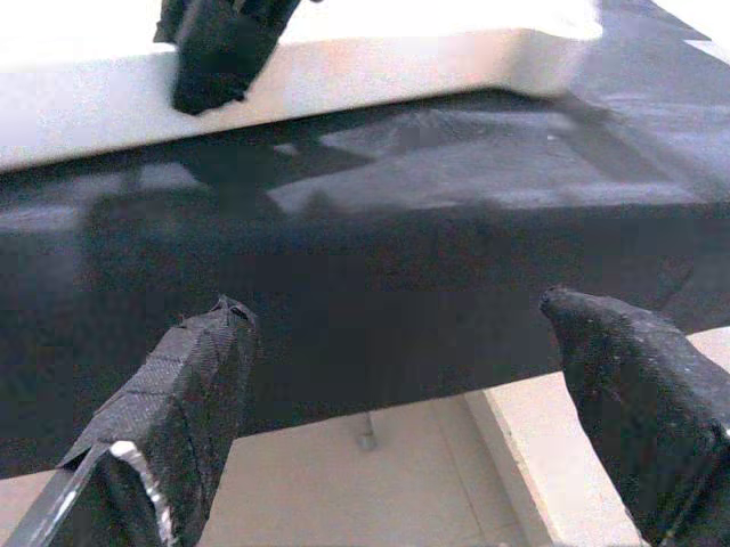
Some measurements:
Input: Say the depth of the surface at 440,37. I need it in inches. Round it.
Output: 9 inches
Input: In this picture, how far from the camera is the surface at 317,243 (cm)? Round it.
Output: 17 centimetres
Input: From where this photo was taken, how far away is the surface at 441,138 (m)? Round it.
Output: 0.22 metres
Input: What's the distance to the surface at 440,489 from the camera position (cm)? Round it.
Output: 80 centimetres
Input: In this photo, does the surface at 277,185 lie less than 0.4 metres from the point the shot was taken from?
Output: yep
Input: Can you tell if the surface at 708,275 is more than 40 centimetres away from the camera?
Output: nope
